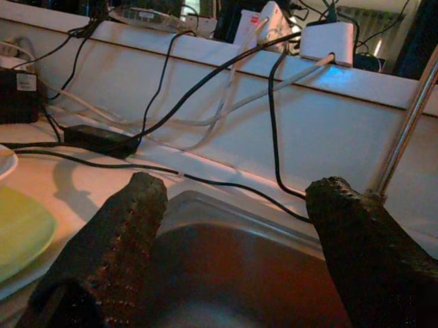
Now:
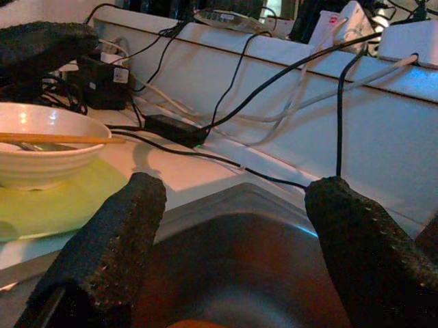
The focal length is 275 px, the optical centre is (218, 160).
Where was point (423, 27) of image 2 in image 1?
[336, 28]
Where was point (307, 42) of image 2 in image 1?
[232, 42]
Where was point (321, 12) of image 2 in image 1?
[243, 12]
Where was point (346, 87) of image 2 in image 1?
[276, 86]
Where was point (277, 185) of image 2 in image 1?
[219, 188]
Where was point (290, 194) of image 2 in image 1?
[233, 196]
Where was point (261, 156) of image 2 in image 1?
[199, 160]
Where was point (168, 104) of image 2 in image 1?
[90, 112]
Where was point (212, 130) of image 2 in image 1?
[144, 137]
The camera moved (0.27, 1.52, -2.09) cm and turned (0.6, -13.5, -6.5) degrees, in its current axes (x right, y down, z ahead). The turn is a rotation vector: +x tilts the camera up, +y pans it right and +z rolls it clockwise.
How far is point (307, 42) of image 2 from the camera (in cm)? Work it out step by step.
Same point in image 1: (232, 42)
Lens distortion: small
Without the rotation = (232, 42) rotated by (-0.6, 13.5, 6.5) degrees = (313, 46)
Disparity in x = 313 − 307 = 6 px, too small to triangulate
Estimated depth ≈ 48.6 cm
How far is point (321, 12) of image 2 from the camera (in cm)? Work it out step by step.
Same point in image 1: (243, 12)
Lens distortion: small
Without the rotation = (243, 12) rotated by (-0.6, 13.5, 6.5) degrees = (328, 15)
Disparity in x = 328 − 321 = 7 px, too small to triangulate
Estimated depth ≈ 46.6 cm
